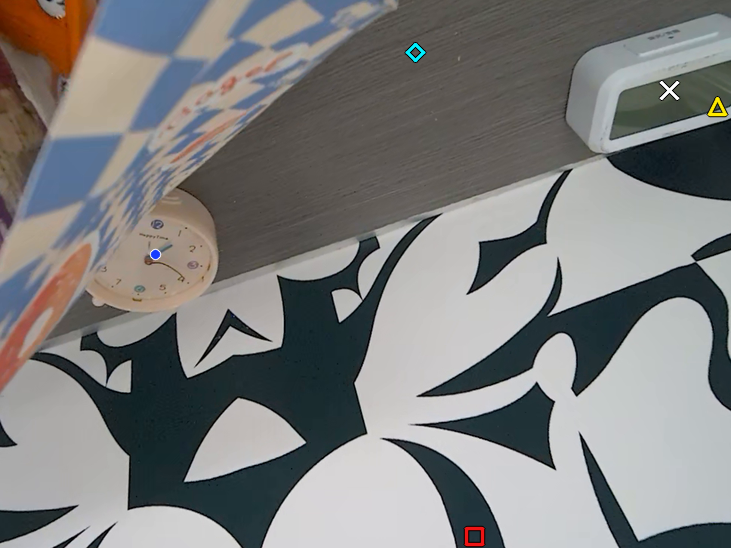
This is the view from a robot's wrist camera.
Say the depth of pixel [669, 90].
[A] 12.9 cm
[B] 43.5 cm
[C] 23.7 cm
[B] 43.5 cm
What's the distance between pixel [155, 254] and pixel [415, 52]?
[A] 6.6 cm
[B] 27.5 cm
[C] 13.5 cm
[B] 27.5 cm
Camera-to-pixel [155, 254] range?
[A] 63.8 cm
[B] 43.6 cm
[B] 43.6 cm
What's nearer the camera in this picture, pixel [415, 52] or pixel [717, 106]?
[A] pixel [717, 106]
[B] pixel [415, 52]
[B] pixel [415, 52]
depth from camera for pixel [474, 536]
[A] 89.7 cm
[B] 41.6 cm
[B] 41.6 cm
